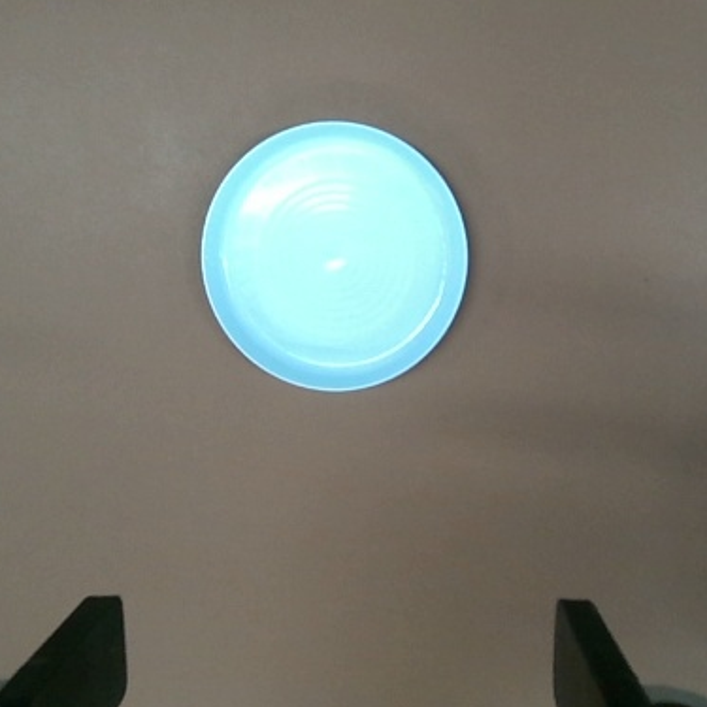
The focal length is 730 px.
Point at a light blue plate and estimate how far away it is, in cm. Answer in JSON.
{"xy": [334, 238], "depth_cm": 51.3}
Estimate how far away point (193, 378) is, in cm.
54.5
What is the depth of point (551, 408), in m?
0.535
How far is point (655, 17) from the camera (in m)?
0.484
